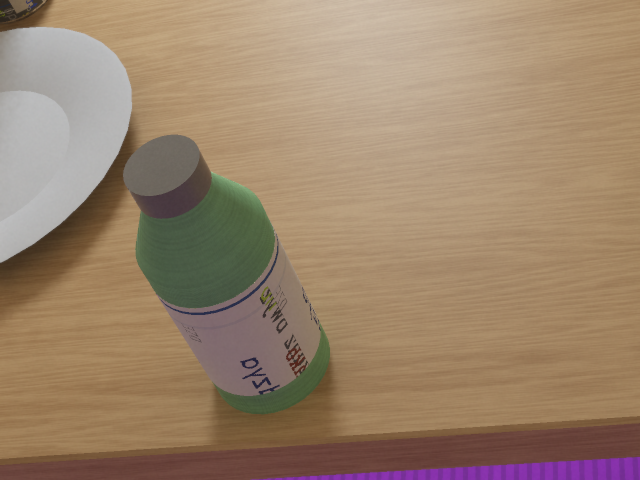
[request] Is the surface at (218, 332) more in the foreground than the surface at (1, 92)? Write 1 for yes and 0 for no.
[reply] 1
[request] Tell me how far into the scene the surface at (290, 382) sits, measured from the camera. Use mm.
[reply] 552
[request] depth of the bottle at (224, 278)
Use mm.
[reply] 496
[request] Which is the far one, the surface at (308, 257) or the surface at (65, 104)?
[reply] surface at (65, 104)
